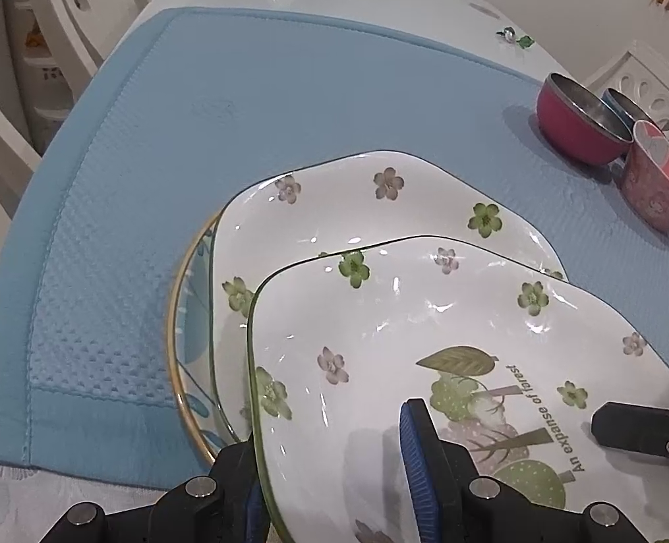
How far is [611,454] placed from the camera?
0.139 metres

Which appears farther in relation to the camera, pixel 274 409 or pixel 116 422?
pixel 116 422

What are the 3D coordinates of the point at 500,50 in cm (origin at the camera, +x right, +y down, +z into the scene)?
(27.7, -38.3, 57.5)

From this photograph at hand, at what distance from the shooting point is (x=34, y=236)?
7.05 inches

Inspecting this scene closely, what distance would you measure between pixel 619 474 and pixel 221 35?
1.505 ft

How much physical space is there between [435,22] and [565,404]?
63.8cm

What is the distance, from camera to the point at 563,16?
889mm

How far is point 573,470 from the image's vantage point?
0.130 m

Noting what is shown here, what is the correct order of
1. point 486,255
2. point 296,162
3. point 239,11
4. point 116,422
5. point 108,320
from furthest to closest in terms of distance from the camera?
point 239,11
point 296,162
point 486,255
point 108,320
point 116,422

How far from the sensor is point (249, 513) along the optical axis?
0.237ft

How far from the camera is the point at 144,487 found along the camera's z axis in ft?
0.433

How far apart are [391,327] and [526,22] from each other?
119.6cm

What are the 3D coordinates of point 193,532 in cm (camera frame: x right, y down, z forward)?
(-2.7, 4.8, 6.1)

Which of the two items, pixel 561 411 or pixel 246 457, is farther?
pixel 561 411

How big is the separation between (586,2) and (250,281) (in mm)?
1324

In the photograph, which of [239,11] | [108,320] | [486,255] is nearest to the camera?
[108,320]

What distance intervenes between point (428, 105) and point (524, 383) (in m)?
0.273

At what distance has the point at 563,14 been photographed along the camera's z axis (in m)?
0.885

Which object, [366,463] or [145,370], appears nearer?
[366,463]

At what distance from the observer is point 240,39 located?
13.65 inches

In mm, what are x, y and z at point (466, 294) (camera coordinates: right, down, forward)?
(63, 10, 185)

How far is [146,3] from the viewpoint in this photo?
0.554 m

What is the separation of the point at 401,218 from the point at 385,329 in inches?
2.43
